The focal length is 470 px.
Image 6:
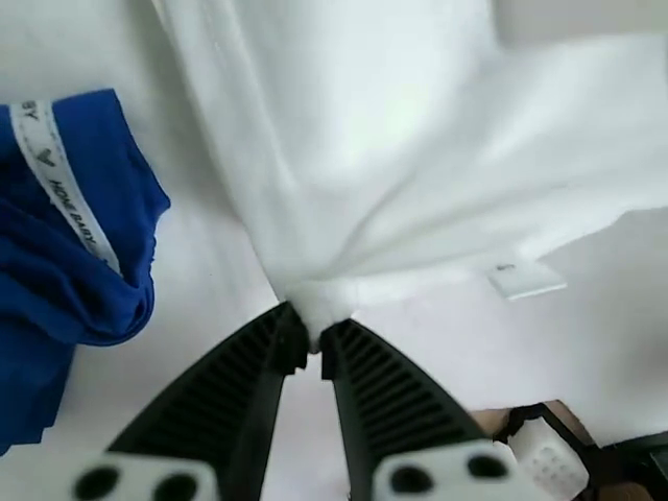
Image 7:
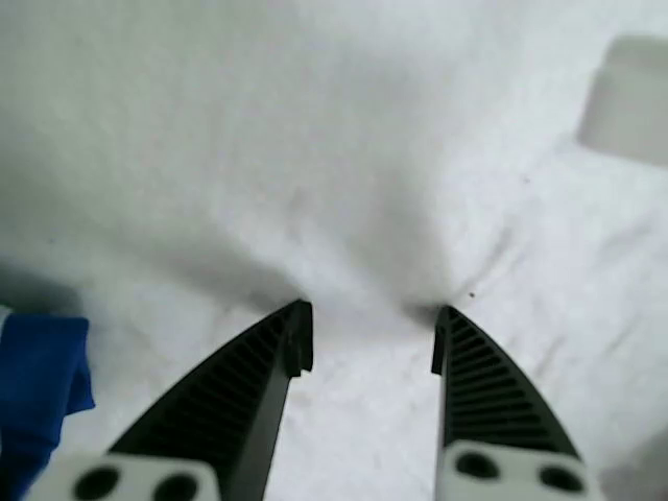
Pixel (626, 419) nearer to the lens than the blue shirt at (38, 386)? no
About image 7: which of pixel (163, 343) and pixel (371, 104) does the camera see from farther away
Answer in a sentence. The more distant is pixel (163, 343).
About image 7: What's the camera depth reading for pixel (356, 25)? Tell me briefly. Close to 83 mm.
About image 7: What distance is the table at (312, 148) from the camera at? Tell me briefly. Looks like 97 mm.
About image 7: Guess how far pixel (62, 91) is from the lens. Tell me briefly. 90 mm.
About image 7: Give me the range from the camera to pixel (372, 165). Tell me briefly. 100 mm or so.
